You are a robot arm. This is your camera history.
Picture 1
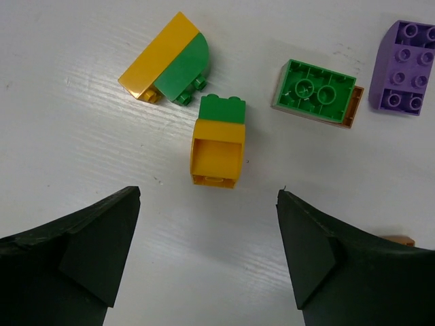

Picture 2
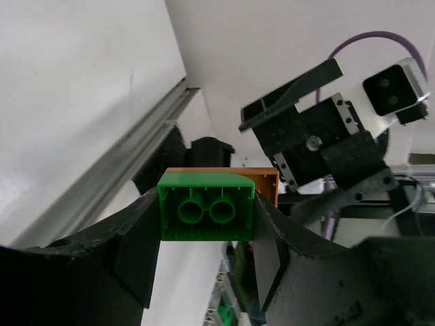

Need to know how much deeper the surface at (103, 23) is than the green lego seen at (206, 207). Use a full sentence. Relative to the green lego seen at (206, 207), the surface at (103, 23) is further back by 295 mm.
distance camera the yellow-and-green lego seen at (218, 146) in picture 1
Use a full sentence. Relative to the camera, the yellow-and-green lego seen at (218, 146) in picture 1 sits at a depth of 171 mm.
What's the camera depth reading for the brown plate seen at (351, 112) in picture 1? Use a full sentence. The brown plate seen at (351, 112) in picture 1 has a depth from the camera of 204 mm.
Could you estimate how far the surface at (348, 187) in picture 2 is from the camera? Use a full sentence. From the look of it, the surface at (348, 187) in picture 2 is 249 mm from the camera.
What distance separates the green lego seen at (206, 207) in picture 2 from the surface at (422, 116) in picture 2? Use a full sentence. The distance of the green lego seen at (206, 207) in picture 2 from the surface at (422, 116) in picture 2 is about 247 mm.
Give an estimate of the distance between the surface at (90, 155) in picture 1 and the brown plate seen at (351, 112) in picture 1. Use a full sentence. As the crow flies, the surface at (90, 155) in picture 1 to the brown plate seen at (351, 112) in picture 1 is 213 mm.
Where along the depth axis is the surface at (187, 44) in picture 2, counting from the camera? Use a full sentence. The photo places the surface at (187, 44) in picture 2 at a depth of 698 mm.
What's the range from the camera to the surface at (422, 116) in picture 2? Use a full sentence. The distance between the lens and the surface at (422, 116) in picture 2 is 254 mm.
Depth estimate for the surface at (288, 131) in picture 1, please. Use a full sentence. Along the camera's viewing axis, the surface at (288, 131) in picture 1 is 218 mm out.
